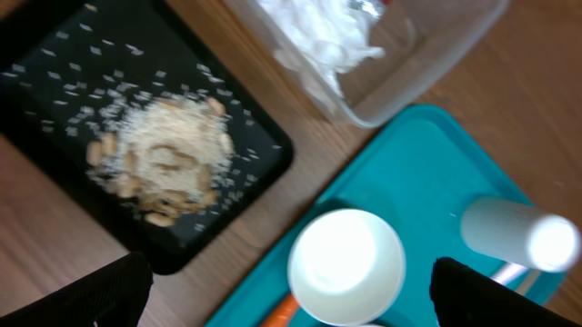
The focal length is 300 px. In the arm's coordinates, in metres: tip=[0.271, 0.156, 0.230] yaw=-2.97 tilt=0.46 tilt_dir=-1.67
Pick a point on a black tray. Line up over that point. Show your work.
Black tray: at (138, 23)
Spot straight below the gripper: (262, 192)
Offset right in the picture ≈ -0.130 m
Offset up in the picture ≈ 0.175 m
Picture right, in the arm's axes = (cos(yaw), sin(yaw)) = (cos(-2.97), sin(-2.97)) = (-0.985, -0.171)
Picture up, in the arm's axes = (-sin(yaw), cos(yaw)) = (0.171, -0.985)
Move = offset right × picture right + offset up × picture up = -0.130 × (-0.985, -0.171) + 0.175 × (0.171, -0.985) = (0.158, -0.150) m
New position = tip + move = (0.271, 0.156) + (0.158, -0.150) = (0.429, 0.006) m
Length of the move = √(0.158² + (-0.150)²) = 0.218 m
Already lined up (within 0.02 m)? 0.218 ≥ 0.02, so no
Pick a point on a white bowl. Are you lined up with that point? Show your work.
White bowl: at (346, 271)
Spot straight below the gripper: (262, 192)
Offset right in the picture ≈ 0.099 m
Offset up in the picture ≈ -0.092 m
Picture right, in the arm's axes = (cos(yaw), sin(yaw)) = (cos(-2.97), sin(-2.97)) = (-0.985, -0.171)
Picture up, in the arm's axes = (-sin(yaw), cos(yaw)) = (0.171, -0.985)
Move = offset right × picture right + offset up × picture up = 0.099 × (-0.985, -0.171) + (-0.092) × (0.171, -0.985) = (-0.113, 0.074) m
New position = tip + move = (0.271, 0.156) + (-0.113, 0.074) = (0.158, 0.230) m
Length of the move = √((-0.113)² + 0.074²) = 0.135 m
Lined up (within 0.02 m)? 0.135 ≥ 0.02, so no
